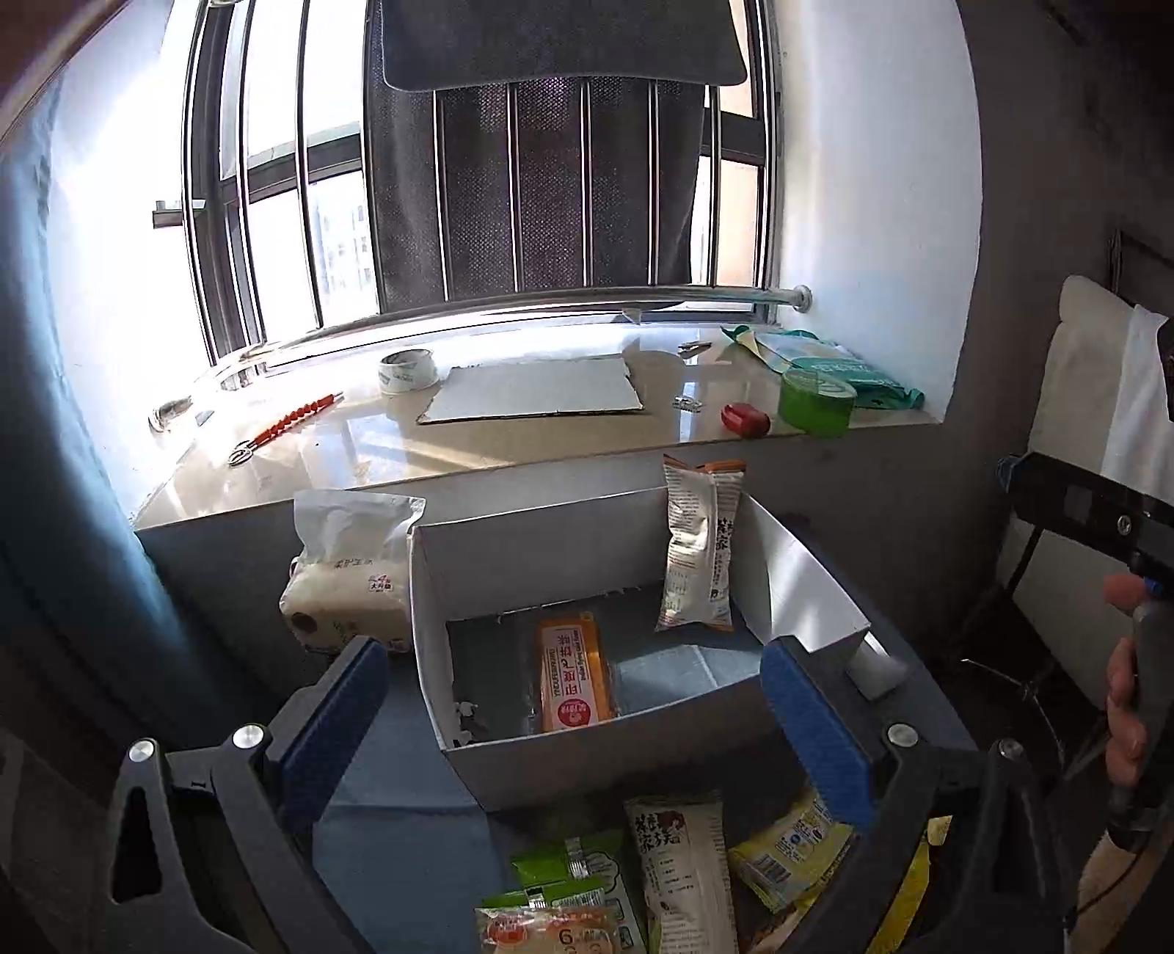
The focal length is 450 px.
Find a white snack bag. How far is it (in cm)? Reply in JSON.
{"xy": [703, 494], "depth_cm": 37.1}
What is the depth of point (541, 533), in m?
0.39
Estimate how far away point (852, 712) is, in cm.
7.0
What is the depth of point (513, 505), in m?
0.46
